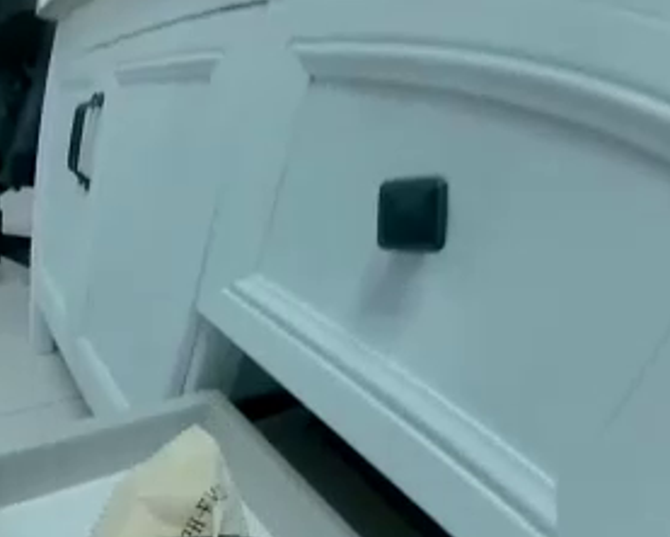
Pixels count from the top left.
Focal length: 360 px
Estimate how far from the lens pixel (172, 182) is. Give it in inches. Its depth is about 11.1 in.
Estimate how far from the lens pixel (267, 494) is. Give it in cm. 23.8 cm or so.
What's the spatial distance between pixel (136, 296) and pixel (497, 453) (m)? I get 0.323 m.
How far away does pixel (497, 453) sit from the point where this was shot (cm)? About 13.4 cm.
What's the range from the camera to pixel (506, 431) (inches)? Depth: 5.3 in.
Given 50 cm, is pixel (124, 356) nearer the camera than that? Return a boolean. true
